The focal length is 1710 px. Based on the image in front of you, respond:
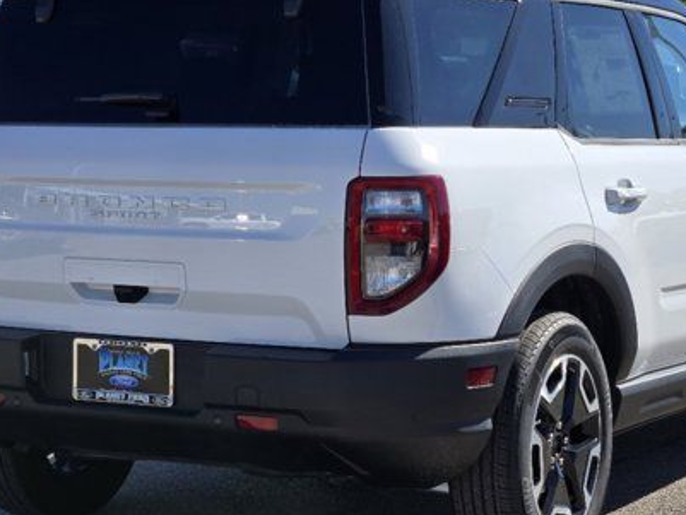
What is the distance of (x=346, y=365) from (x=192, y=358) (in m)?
0.49

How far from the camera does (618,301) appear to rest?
5692 millimetres

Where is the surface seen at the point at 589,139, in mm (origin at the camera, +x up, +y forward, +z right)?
(396, 5720, 827)

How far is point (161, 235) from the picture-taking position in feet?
16.5

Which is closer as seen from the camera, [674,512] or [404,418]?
[404,418]

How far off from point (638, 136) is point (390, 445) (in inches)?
71.2

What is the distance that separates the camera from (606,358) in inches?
231

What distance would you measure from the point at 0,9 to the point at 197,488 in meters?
2.09

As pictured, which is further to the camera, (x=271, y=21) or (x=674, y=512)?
(x=674, y=512)

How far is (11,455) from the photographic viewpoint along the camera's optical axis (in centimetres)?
589

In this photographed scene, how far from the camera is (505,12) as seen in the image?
5.51m

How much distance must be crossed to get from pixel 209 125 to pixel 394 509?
192cm

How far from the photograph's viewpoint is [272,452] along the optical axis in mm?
4981

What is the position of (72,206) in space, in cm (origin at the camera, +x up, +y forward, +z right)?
(16, 519, -82)

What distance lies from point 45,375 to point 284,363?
0.85 m

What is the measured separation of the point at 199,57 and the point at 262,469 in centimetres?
126

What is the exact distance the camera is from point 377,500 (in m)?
6.45

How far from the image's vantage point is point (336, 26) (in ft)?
16.4

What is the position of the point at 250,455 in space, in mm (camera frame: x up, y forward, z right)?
(-580, 5006, -270)

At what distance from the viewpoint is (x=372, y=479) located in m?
5.05
